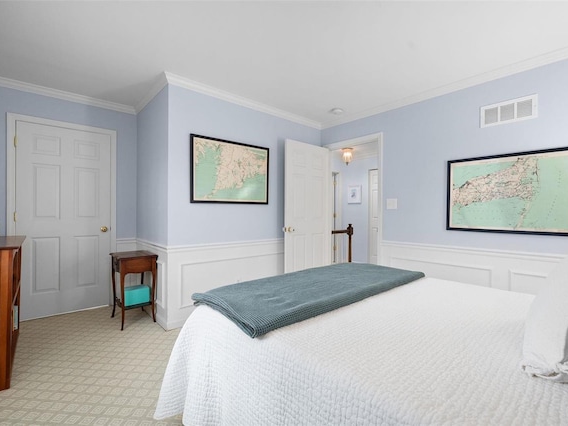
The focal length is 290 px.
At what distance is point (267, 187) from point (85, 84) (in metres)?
2.21

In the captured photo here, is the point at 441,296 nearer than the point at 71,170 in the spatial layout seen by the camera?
Yes

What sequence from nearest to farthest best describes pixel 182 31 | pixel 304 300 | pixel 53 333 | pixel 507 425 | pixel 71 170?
pixel 507 425 < pixel 304 300 < pixel 182 31 < pixel 53 333 < pixel 71 170

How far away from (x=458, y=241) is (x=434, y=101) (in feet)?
5.00

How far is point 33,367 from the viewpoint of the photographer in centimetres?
225

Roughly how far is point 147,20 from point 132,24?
0.14 m

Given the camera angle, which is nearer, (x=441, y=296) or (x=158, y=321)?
(x=441, y=296)

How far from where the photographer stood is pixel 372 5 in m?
1.89

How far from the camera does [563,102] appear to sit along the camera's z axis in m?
2.37

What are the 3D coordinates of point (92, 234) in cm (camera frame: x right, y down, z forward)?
(-230, 26, 360)

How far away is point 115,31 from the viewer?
2.23 m

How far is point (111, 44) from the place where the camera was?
239 cm

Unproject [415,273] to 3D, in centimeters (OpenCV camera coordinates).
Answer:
(92, 42, 203)

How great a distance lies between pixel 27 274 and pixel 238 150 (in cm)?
263

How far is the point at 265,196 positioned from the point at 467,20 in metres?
2.56

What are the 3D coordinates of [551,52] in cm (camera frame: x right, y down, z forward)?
(223, -134, 238)

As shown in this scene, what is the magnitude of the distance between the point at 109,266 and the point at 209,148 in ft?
6.55

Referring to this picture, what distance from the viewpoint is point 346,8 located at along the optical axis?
1929mm

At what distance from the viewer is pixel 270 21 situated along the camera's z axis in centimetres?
208

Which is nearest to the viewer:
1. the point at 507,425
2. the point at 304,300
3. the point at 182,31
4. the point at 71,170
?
the point at 507,425

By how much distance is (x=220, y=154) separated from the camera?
10.8 feet

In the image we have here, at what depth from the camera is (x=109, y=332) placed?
292cm
